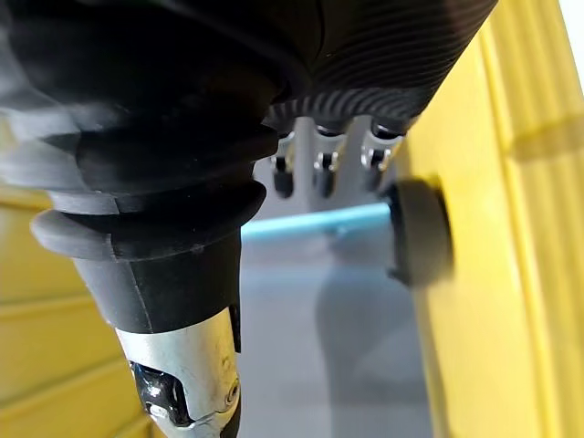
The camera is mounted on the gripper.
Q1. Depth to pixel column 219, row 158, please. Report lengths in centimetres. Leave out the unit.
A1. 5.2

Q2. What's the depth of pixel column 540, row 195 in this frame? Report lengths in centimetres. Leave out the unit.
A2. 19.6

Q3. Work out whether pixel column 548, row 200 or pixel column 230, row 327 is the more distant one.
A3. pixel column 548, row 200

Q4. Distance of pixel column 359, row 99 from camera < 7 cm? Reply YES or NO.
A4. NO.

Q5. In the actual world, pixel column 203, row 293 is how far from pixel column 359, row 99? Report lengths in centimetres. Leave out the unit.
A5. 9.4

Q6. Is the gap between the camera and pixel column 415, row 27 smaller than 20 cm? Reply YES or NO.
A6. YES.

